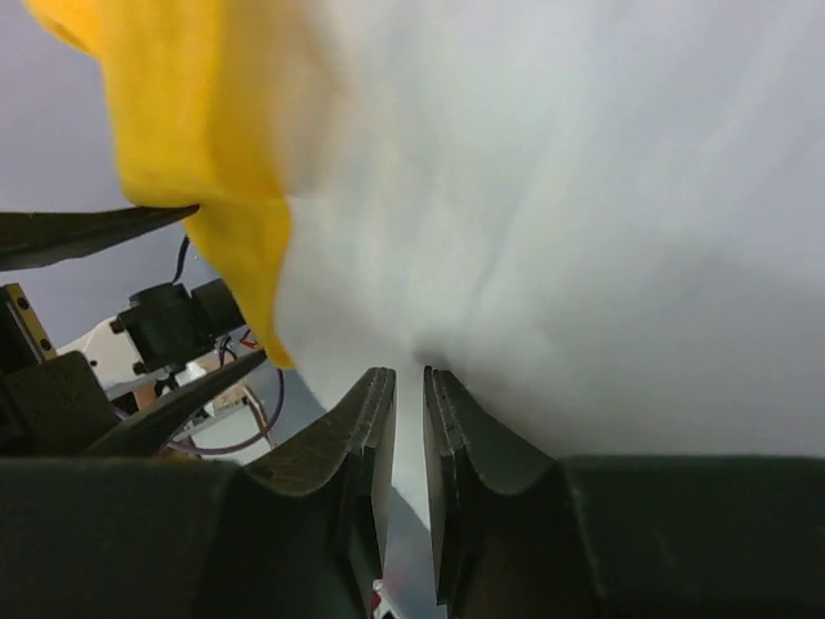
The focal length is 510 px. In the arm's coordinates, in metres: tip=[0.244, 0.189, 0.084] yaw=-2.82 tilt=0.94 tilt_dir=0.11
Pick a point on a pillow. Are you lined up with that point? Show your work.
Pillow: pixel (580, 194)
Spot straight below the gripper: (429, 355)
Error right in the picture ≈ 0.034 m
Error up in the picture ≈ 0.067 m
Picture right, in the arm's axes = (cos(yaw), sin(yaw)) = (cos(-2.82), sin(-2.82)) = (-0.949, -0.316)
Picture up, in the arm's axes = (-sin(yaw), cos(yaw)) = (0.316, -0.949)
Move = error right * picture right + error up * picture up = 0.034 * (-0.949, -0.316) + 0.067 * (0.316, -0.949) = (-0.011, -0.074) m
New position = tip + move = (0.244, 0.189) + (-0.011, -0.074) = (0.233, 0.115) m
Length of the move = sqrt((-0.011)^2 + (-0.074)^2) = 0.075 m
Lined up (within 0.02 m)? 0.075 >= 0.02, so no
